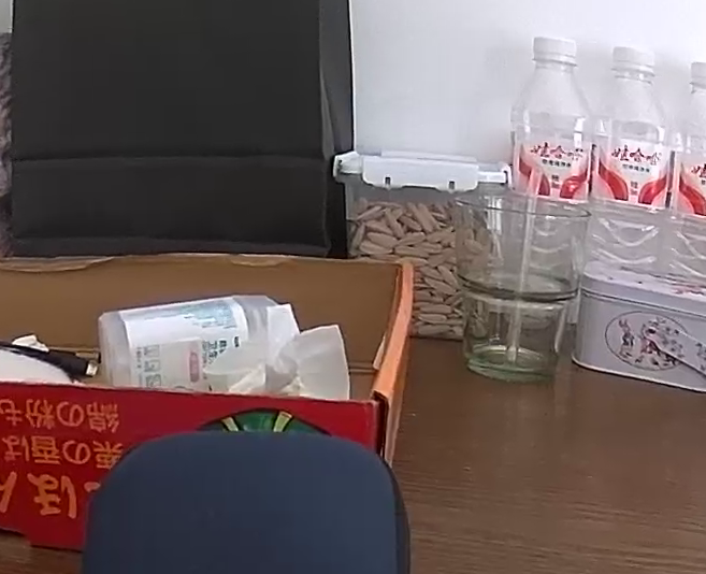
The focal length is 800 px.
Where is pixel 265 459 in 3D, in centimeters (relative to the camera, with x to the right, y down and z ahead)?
(-1.6, 3.2, 14.6)

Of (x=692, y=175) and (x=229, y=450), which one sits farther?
(x=692, y=175)

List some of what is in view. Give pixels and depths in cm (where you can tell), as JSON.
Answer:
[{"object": "dark blue zip case", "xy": [243, 559], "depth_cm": 12.6}, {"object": "glass", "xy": [517, 299]}]

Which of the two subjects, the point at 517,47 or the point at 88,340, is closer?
the point at 88,340

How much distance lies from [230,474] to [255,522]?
1.3 cm

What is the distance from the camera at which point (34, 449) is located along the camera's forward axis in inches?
10.40

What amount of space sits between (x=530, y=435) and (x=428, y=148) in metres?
0.308

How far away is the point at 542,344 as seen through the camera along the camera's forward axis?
0.495 meters

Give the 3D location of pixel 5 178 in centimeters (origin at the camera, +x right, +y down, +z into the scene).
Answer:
(-28.0, -10.1, 61.7)

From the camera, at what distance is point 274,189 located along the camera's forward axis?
56.0 cm

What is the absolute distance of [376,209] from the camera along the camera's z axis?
55.6cm

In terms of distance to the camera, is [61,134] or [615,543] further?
[61,134]

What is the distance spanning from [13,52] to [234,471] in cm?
54.6

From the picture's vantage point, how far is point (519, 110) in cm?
58.8

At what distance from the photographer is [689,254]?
57.8cm

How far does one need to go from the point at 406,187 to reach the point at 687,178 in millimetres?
218

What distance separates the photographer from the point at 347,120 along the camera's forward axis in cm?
63.1

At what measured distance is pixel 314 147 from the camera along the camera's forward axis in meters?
0.544
